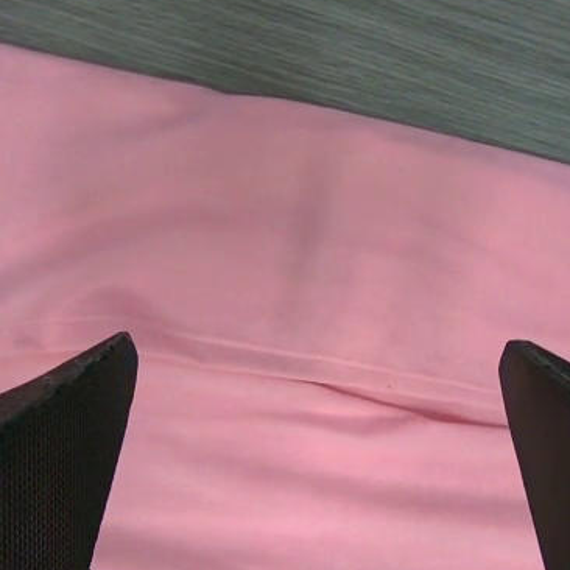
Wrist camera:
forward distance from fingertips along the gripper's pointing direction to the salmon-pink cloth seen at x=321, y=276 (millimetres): 80
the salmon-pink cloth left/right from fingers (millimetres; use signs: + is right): -3
